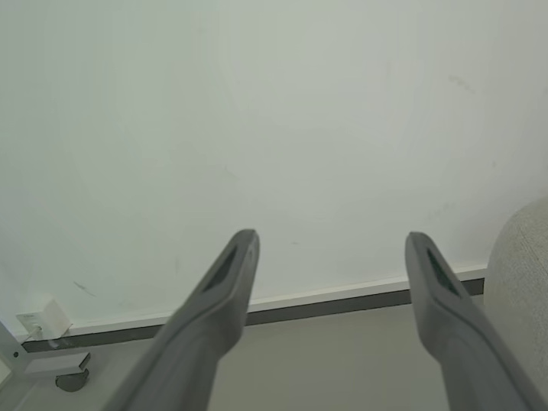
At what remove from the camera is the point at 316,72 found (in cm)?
60.1

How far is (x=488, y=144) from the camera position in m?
0.577

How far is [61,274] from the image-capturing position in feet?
3.147

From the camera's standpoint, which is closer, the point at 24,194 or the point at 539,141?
the point at 539,141

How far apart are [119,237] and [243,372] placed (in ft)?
1.289

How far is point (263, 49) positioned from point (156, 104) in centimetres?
22.0

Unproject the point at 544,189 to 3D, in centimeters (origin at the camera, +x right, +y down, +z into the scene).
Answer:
(47.1, -2.9, 58.2)

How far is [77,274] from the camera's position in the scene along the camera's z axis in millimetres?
948

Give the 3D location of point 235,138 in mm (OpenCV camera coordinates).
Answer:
(-69, -119, 689)

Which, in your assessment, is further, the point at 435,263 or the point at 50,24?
the point at 50,24

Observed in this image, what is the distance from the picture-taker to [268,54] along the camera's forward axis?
60.8 cm

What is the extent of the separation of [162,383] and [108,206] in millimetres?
827

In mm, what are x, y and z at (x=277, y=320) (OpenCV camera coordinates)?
(7, 269, 870)

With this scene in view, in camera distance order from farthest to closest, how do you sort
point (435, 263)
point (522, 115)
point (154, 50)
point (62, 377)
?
point (62, 377), point (154, 50), point (522, 115), point (435, 263)

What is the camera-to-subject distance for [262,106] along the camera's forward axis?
2.133 feet

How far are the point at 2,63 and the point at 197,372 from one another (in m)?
0.859

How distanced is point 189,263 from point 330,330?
13.39 inches

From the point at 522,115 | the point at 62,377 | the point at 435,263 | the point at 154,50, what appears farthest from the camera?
the point at 62,377

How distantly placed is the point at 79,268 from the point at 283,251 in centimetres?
49.8

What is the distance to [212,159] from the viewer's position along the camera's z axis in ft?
2.359

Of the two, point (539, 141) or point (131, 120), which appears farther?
point (131, 120)

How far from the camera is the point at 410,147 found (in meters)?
0.614

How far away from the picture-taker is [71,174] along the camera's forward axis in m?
0.813
